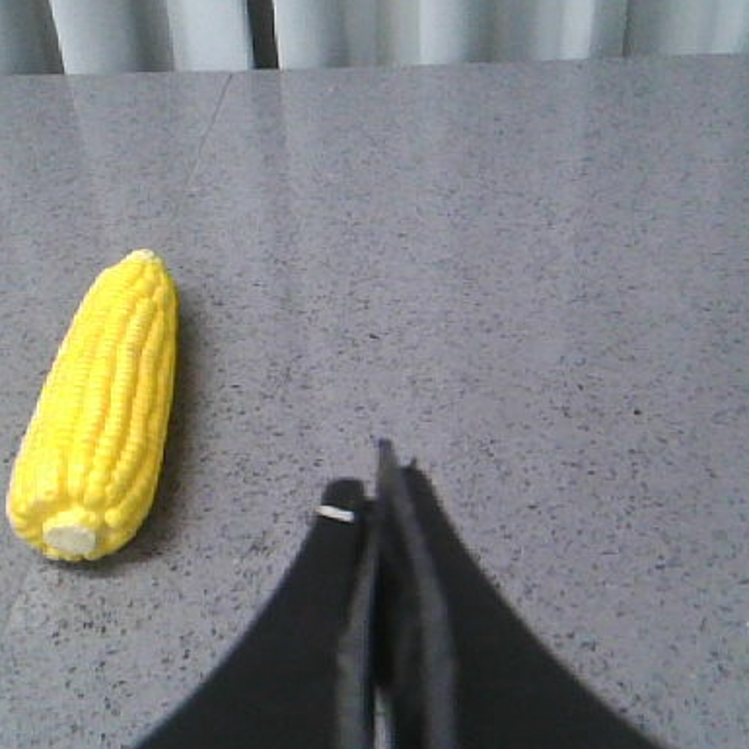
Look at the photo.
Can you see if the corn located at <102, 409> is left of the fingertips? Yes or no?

Yes

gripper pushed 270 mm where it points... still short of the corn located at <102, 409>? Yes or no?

No

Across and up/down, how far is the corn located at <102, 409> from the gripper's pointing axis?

101 mm left, 95 mm down

